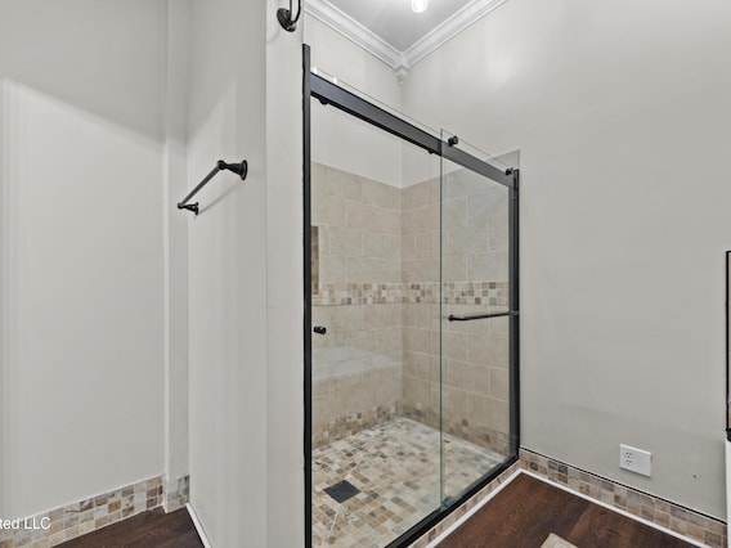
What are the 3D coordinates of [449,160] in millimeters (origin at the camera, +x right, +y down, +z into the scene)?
(387, -527, 1757)

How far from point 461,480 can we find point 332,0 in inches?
100

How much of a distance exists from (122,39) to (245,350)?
1395mm

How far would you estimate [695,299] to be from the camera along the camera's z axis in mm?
1437

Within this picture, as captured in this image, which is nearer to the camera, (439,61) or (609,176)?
(609,176)

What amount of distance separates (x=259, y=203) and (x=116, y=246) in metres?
0.83

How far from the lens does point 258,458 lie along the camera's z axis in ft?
3.36

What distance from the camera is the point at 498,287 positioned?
6.21 ft

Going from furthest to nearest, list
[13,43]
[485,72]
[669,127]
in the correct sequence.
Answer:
[485,72] > [669,127] > [13,43]

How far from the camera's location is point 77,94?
138cm

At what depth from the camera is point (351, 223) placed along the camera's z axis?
1.62 m

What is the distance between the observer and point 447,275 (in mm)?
1738

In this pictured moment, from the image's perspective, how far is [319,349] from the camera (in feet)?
4.33

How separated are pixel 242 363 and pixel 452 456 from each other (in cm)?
112

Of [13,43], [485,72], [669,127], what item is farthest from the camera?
[485,72]

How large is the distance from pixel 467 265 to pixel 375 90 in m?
1.38

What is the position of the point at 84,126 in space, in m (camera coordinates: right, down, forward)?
(-1.07, -0.56, 1.39)

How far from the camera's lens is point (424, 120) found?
8.12 feet

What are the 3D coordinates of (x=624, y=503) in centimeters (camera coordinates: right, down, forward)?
(105, 93, 157)

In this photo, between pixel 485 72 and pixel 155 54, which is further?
pixel 485 72

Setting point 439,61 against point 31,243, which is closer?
point 31,243

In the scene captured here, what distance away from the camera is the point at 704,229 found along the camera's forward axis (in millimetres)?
1420

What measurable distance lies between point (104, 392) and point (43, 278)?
0.48 metres
